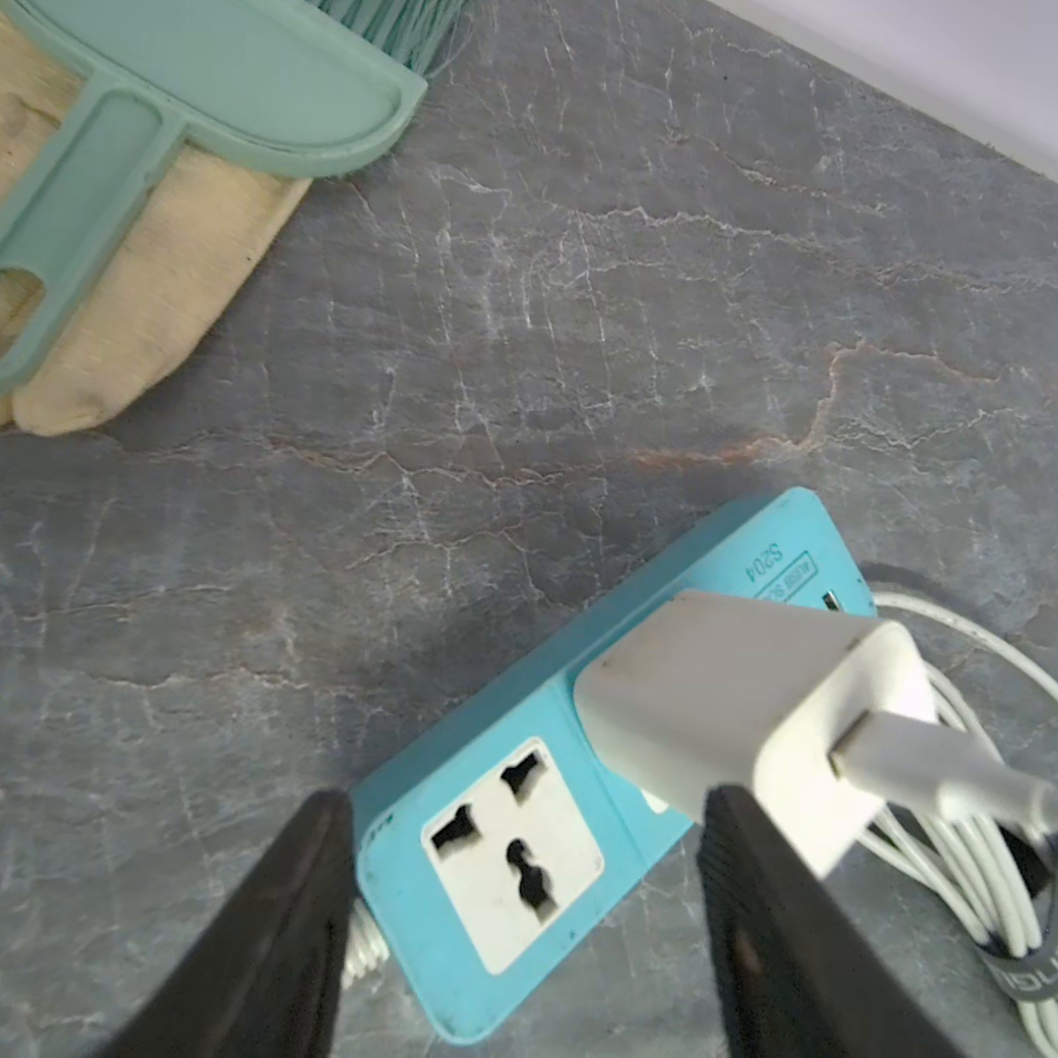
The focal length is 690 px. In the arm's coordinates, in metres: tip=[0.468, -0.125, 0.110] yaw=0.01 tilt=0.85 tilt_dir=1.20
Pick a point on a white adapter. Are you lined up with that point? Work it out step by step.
White adapter: pixel (733, 687)
Going straight down, the gripper lands at: (392, 763)
Gap right in the picture ≈ 0.055 m
Gap up in the picture ≈ 0.016 m
Picture right, in the arm's axes = (cos(yaw), sin(yaw)) = (cos(0.01), sin(0.01)) = (1.000, 0.010)
Picture up, in the arm's axes = (-sin(yaw), cos(yaw)) = (-0.010, 1.000)
Move = gap right * picture right + gap up * picture up = 0.055 * (1.000, 0.010) + 0.016 * (-0.010, 1.000) = (0.055, 0.017) m
Goal = tip + move = (0.468, -0.125) + (0.055, 0.017) = (0.523, -0.108) m
Length of the move = sqrt(0.055^2 + 0.017^2) = 0.058 m
Lined up (within 0.02 m)? 0.058 >= 0.02, so no
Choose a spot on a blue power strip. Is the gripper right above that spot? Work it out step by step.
Blue power strip: pixel (767, 551)
Going straight down, the gripper lands at: (392, 763)
Gap right in the picture ≈ 0.101 m
Gap up in the picture ≈ 0.049 m
Picture right, in the arm's axes = (cos(yaw), sin(yaw)) = (cos(0.01), sin(0.01)) = (1.000, 0.010)
Picture up, in the arm's axes = (-sin(yaw), cos(yaw)) = (-0.010, 1.000)
Move = gap right * picture right + gap up * picture up = 0.101 * (1.000, 0.010) + 0.049 * (-0.010, 1.000) = (0.101, 0.050) m
Goal = tip + move = (0.468, -0.125) + (0.101, 0.050) = (0.569, -0.075) m
Length of the move = sqrt(0.101^2 + 0.050^2) = 0.113 m
Lined up (within 0.02 m)? 0.113 >= 0.02, so no
